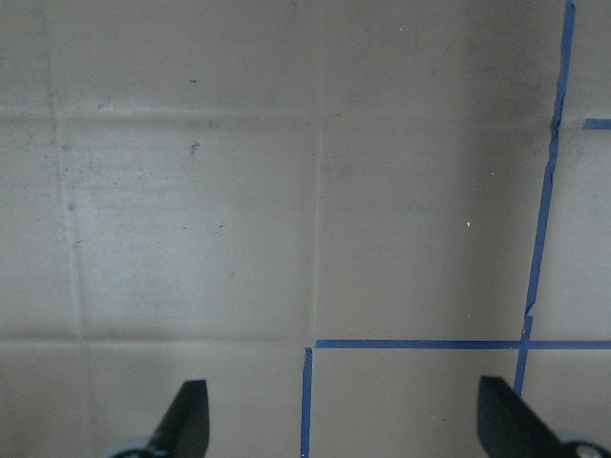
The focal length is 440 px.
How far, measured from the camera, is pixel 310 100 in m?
0.42

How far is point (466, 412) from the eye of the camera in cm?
50.4

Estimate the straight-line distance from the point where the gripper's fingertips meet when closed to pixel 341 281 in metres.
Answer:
0.30

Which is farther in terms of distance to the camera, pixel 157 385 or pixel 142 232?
pixel 157 385

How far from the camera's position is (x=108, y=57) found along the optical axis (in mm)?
408

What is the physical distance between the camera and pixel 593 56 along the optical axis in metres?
0.42

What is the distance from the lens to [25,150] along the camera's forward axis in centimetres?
42.5

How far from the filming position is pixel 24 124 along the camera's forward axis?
420mm

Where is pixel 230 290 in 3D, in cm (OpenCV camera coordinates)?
(-8.0, 6.3, 46.3)

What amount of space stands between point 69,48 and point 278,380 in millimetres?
391

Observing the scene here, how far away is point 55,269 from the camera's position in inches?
17.82

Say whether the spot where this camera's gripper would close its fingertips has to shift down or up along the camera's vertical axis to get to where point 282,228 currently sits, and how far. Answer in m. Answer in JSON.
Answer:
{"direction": "up", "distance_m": 0.060}

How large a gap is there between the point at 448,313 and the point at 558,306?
12.0 centimetres

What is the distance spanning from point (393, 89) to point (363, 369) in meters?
0.30

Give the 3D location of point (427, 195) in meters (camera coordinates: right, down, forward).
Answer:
(0.120, -0.035, 0.444)

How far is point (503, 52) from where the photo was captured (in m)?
0.41

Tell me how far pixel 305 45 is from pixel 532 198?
27.1 centimetres

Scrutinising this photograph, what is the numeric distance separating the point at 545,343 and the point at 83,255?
0.50m

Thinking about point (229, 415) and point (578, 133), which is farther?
point (229, 415)

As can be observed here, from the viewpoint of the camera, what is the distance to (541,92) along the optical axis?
1.387ft

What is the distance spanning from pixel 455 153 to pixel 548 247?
0.14 m

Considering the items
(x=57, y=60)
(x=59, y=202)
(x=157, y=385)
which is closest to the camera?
(x=57, y=60)

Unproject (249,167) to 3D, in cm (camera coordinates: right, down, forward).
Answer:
(-5.6, -6.2, 43.4)

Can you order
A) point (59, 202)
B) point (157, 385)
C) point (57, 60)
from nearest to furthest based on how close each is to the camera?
point (57, 60) < point (59, 202) < point (157, 385)

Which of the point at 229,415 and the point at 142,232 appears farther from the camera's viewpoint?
the point at 229,415

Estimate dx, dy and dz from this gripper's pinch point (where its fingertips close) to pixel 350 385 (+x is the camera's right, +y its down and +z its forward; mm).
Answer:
(37, 115, 332)

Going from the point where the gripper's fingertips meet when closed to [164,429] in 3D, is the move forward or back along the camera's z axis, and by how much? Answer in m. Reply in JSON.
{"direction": "back", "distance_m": 0.046}
